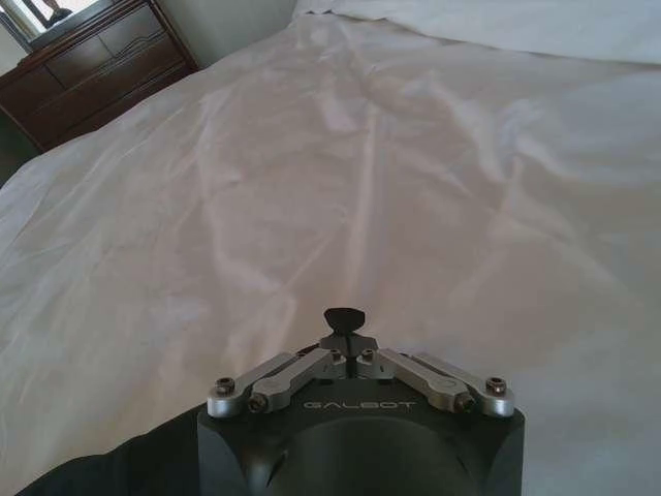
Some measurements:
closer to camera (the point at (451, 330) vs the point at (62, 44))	point at (451, 330)
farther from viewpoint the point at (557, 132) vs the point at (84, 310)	point at (84, 310)
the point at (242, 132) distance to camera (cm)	63.3
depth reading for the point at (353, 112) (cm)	53.4
